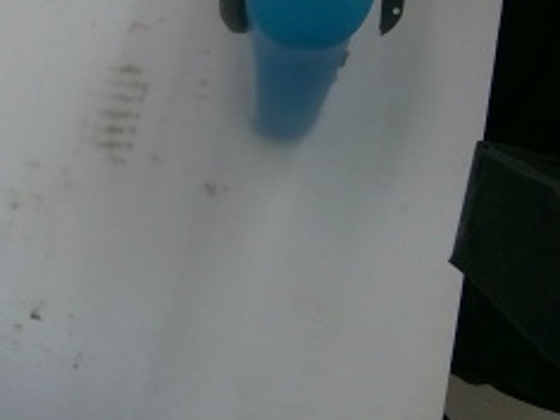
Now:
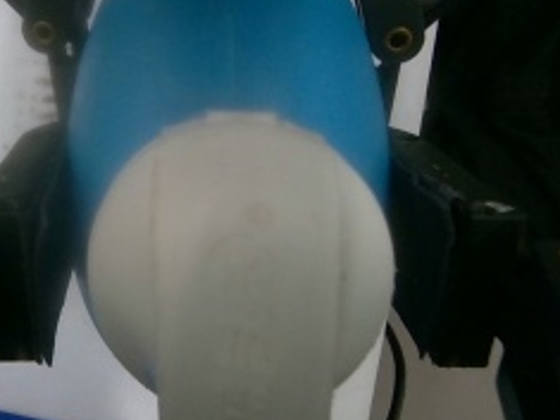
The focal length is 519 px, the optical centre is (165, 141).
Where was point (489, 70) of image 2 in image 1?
[550, 140]
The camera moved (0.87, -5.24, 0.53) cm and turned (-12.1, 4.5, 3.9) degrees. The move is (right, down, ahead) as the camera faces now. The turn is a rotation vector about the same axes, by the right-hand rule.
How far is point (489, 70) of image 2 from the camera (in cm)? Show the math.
Same point in image 1: (550, 140)
Lens distortion: small
With the camera's turn undone = (550, 140) rotated by (12.1, -4.5, -3.9) degrees = (495, 7)
Shift in y = 7 - 70 = -63 px
Pixels from centre = 7 - 141 = -134 px
Depth = (focal length · move down - pixels from centre · move ahead) / shift = (519 · (-5.24) - (-134) · 0.53) / (-63) = (-2719.56 - (-71.02)) / (-63) = -2648.54 / (-63) = 42.0 cm
